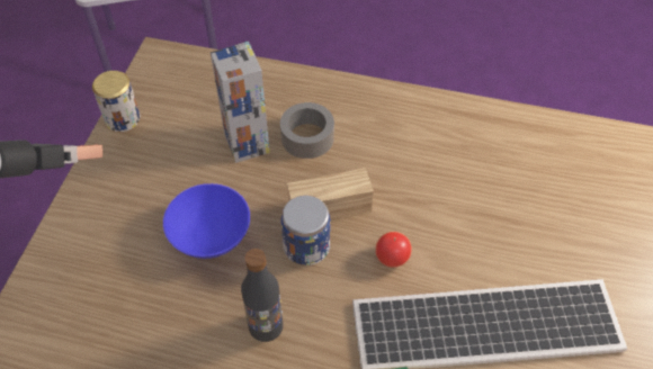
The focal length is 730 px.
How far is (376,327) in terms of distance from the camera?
4.024ft

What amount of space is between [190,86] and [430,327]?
0.74 m

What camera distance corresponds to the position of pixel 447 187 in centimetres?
142.1

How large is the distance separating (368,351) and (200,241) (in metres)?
0.37

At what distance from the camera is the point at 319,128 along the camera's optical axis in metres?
1.51

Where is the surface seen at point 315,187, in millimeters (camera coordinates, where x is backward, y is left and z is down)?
(-1334, 20, 5)

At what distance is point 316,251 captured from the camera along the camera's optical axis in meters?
1.28

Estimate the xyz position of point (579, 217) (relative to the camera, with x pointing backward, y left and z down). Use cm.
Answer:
(-138.0, -46.6, 6.2)

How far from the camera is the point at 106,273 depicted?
1305mm

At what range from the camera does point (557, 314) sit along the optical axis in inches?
48.96

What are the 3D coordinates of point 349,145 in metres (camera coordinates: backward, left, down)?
(-1.482, -0.046, -0.078)

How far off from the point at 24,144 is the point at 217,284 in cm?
40.4

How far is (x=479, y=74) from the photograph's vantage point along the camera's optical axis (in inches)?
107.87

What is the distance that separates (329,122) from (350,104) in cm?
11.3

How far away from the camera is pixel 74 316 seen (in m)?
1.25

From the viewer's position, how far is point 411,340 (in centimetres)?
121.4

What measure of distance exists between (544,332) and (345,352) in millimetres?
331
